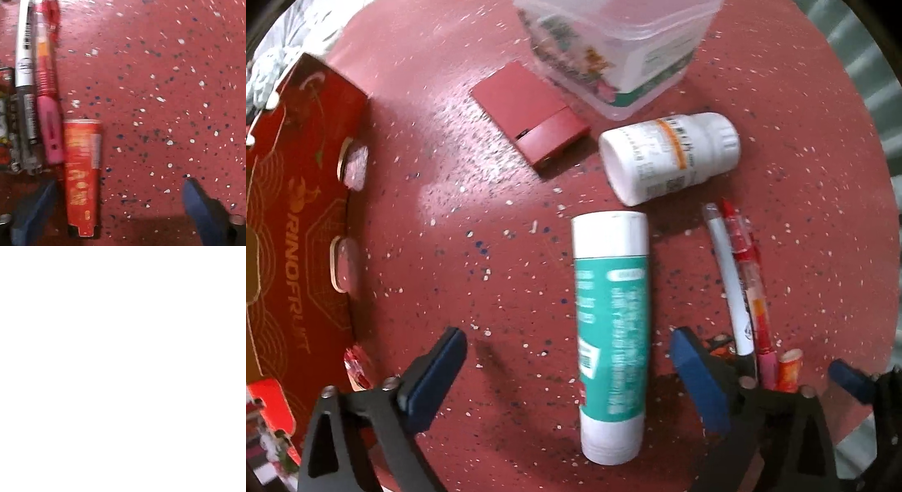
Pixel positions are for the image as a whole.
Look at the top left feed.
**Am I right that the red tube at (83,174) is wider than 1.3 inches?**
No

